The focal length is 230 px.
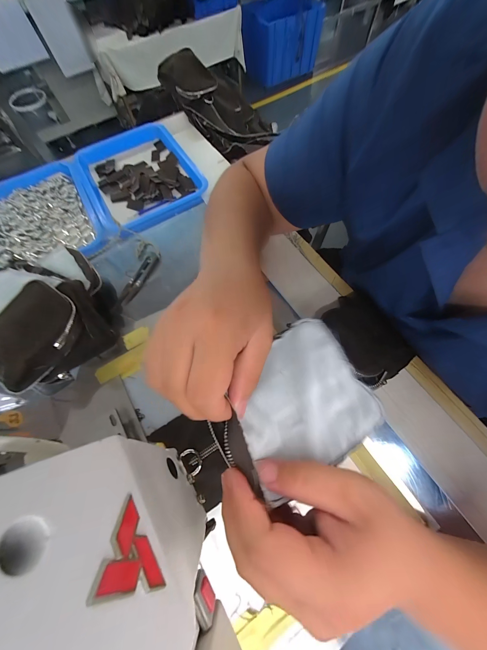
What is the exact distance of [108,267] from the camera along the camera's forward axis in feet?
1.32

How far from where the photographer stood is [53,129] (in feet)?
5.66

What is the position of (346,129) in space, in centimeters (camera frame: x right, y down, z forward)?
(9.9, -18.8, 21.6)

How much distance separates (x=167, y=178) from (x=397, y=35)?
43.5cm

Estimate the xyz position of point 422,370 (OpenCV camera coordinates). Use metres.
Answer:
(0.262, 0.067, 0.330)

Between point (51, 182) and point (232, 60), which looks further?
point (232, 60)

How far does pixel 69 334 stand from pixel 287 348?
291mm

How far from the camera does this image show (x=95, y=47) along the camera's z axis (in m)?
1.27

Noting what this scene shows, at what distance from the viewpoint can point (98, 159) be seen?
1.712ft

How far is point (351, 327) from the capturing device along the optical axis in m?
0.32

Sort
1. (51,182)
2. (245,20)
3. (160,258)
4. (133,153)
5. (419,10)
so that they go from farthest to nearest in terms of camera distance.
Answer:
(245,20)
(133,153)
(51,182)
(160,258)
(419,10)

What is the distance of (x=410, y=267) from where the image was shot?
0.832 feet

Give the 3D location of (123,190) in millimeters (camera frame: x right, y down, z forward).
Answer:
(-261, -291, 490)

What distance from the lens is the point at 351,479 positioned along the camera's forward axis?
0.16 m

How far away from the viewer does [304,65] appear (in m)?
1.89

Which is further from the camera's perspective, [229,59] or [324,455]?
[229,59]

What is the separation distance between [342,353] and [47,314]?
381 mm

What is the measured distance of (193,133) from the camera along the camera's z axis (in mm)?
563

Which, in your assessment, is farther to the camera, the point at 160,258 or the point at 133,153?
the point at 133,153

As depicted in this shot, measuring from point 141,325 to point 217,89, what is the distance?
64.4 centimetres

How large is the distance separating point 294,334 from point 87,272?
0.33 meters

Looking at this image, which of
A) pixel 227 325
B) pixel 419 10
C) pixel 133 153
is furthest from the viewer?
pixel 133 153

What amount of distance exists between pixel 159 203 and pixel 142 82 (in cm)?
179.0
